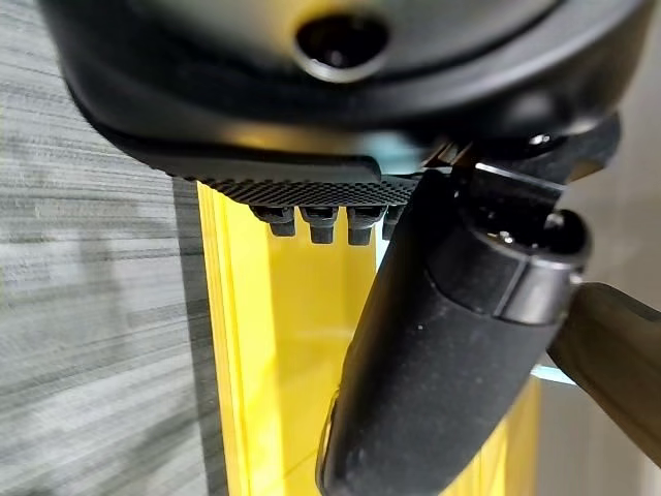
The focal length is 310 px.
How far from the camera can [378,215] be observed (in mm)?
150

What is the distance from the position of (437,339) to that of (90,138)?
0.628m

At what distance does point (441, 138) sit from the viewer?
5.6 centimetres

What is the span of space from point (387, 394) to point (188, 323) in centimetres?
66.7

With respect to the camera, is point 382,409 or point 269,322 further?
point 269,322

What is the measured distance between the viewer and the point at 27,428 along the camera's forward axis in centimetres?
45.4

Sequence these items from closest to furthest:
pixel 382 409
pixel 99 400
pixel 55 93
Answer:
pixel 382 409
pixel 55 93
pixel 99 400

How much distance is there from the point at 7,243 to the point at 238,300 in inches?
12.34

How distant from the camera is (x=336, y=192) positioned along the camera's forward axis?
88 millimetres

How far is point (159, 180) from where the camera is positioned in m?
0.569

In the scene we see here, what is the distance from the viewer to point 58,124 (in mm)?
452

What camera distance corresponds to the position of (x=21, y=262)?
1.424 ft

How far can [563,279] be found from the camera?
0.182 ft

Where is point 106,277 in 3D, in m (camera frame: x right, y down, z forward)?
(-0.396, 0.025, 0.518)

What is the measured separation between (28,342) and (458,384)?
0.623m

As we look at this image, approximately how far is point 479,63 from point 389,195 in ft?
0.165

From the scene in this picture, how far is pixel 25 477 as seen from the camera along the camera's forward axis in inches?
17.88

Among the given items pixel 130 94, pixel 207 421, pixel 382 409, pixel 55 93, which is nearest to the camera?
pixel 130 94

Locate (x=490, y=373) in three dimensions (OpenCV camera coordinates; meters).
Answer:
(0.029, 0.022, 0.064)

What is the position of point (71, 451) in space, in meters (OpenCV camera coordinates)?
(-0.445, 0.305, 0.501)

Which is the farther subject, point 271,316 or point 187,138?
point 271,316

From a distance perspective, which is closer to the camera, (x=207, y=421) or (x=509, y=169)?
(x=509, y=169)

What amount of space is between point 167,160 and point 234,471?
61.6cm
